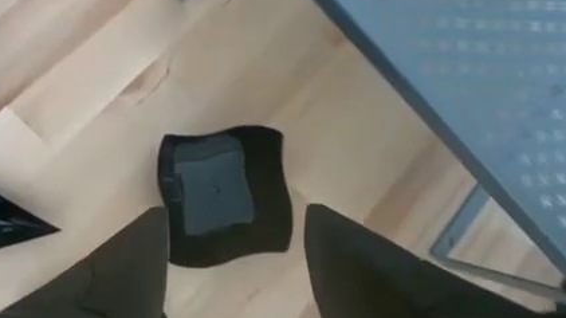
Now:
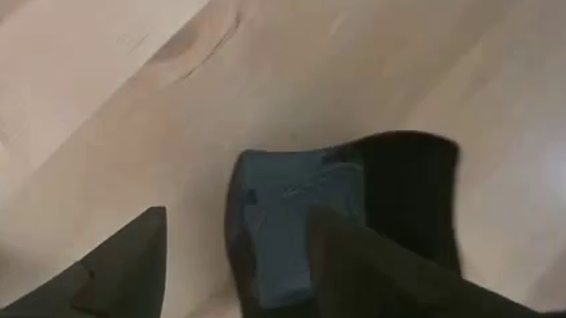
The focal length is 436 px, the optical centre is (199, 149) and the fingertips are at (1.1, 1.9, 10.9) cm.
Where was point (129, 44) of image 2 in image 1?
[108, 86]
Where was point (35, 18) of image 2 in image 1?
[59, 73]
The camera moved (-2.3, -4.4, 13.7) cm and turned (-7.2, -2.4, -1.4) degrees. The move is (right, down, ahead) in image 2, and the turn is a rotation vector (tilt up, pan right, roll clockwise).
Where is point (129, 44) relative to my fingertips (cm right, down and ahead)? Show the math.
Same point in image 1: (108, 86)
Lens distortion: small, but the point shifts too little to triangulate reliably
Depth by eye ≈ 16.1 cm
Right of the camera = (x - centre x) * depth / focal length = (129 - 199) * 16.1 / 436 = -2.6 cm
Down from the camera = (y - centre y) * depth / focal length = (44 - 149) * 16.1 / 436 = -3.9 cm
From the fingertips = (right, down, depth) - fingertips = (-2.6, -3.9, 16.1) - (1.1, 1.9, 10.9) = (-3.7, -5.8, 5.2) cm
Between the fingers? no
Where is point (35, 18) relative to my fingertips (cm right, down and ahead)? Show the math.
Same point in image 1: (59, 73)
Lens distortion: small
Without the rotation = (59, 73) rotated by (7.2, 2.4, 1.4) degrees = (78, 13)
Shift in x = 78 - 35 = 43 px
Pixels from centre = 78 - 199 = -121 px
Depth = (focal length * move right - pixels from centre * move ahead) / shift = (436 * (-2.3) - (-121) * 13.7) / 43 = (-1002.8 - (-1657.7)) / 43 = 654.9 / 43 = 15.2 cm
Right of the camera = (x - centre x) * depth / focal length = (35 - 199) * 15.2 / 436 = -5.7 cm
Down from the camera = (y - centre y) * depth / focal length = (18 - 149) * 15.2 / 436 = -4.6 cm
From the fingertips = (right, down, depth) - fingertips = (-5.7, -4.6, 15.2) - (1.1, 1.9, 10.9) = (-6.8, -6.5, 4.3) cm
Between the fingers? no
